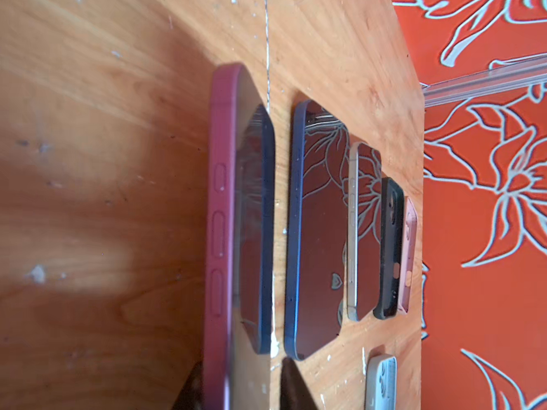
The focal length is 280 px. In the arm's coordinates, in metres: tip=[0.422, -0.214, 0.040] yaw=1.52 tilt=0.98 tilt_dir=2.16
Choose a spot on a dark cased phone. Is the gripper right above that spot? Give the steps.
Dark cased phone: at (320, 133)
Where the gripper would land: (237, 376)
Error right in the image ≈ 0.093 m
Error up in the image ≈ 0.104 m
Image right, in the arm's axes = (cos(yaw), sin(yaw)) = (cos(1.52), sin(1.52)) = (0.051, 0.999)
Image up, in the arm's axes = (-sin(yaw), cos(yaw)) = (-0.999, 0.051)
Move = error right × image right + error up × image up = 0.093 × (0.051, 0.999) + 0.104 × (-0.999, 0.051) = (-0.099, 0.098) m
Target = tip + move = (0.422, -0.214) + (-0.099, 0.098) = (0.323, -0.116) m
Length of the move = √((-0.099)² + 0.098²) = 0.139 m
Lined up (within 0.02 m)? 0.139 ≥ 0.02, so no
